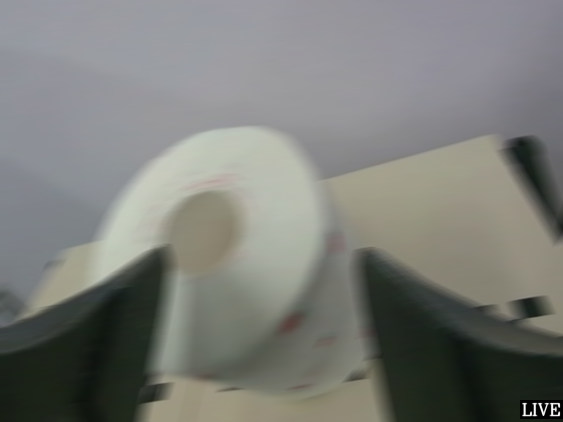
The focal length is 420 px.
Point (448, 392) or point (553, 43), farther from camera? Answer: Point (553, 43)
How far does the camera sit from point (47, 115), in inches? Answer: 19.0 inches
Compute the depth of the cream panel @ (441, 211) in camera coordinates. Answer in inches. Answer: 11.8 inches
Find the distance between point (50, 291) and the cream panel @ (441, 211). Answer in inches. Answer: 15.0 inches
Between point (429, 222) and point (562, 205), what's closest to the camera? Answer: Point (429, 222)
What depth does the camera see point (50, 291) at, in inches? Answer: 16.5 inches
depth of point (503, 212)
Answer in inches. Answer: 10.9 inches
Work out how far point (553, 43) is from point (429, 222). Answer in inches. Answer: 6.9 inches
